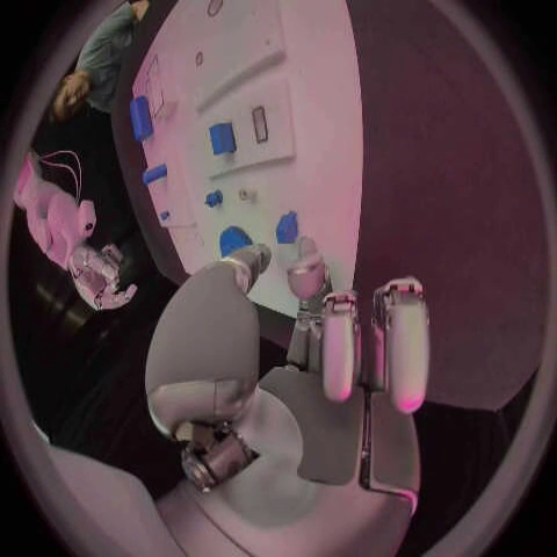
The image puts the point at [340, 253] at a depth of 14 cm.
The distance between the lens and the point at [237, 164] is 14 cm.
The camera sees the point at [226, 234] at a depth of 19 cm.
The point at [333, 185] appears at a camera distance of 11 cm.
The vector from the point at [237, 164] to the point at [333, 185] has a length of 9 cm.
